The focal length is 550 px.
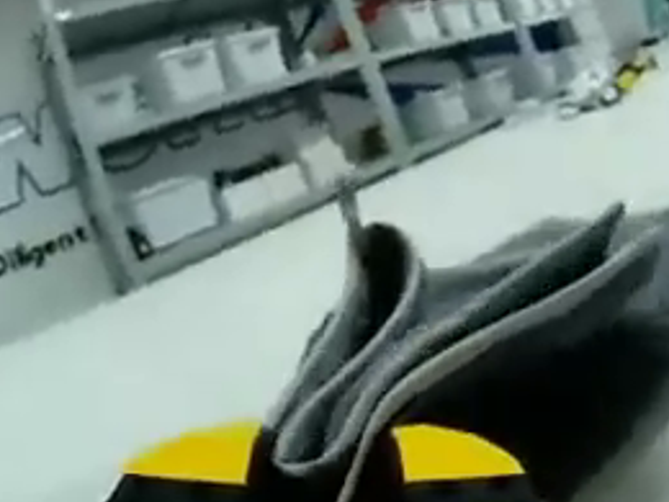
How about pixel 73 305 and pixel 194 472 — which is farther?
pixel 73 305

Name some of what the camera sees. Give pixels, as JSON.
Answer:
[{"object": "grey towel", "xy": [510, 328]}]

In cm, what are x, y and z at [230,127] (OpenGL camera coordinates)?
(-59.4, 69.8, -302.2)

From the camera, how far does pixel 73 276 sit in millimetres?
2511

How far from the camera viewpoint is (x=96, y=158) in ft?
6.58

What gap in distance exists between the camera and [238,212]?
262.9 cm

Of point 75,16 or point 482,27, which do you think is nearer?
point 75,16

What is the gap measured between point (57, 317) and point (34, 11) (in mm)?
1626

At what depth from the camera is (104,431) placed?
371 millimetres

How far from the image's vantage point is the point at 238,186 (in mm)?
2652

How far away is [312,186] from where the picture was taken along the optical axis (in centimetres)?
283.8

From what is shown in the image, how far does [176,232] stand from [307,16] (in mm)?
1770

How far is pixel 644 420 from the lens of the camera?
17.7cm

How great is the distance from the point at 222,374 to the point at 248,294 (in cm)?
26.2

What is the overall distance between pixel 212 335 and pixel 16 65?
2.58 m

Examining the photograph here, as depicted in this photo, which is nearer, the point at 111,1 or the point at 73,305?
the point at 111,1

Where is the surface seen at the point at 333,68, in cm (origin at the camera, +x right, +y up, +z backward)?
(-0.3, 91.2, -263.8)

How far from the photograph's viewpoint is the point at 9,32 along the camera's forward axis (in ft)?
7.66
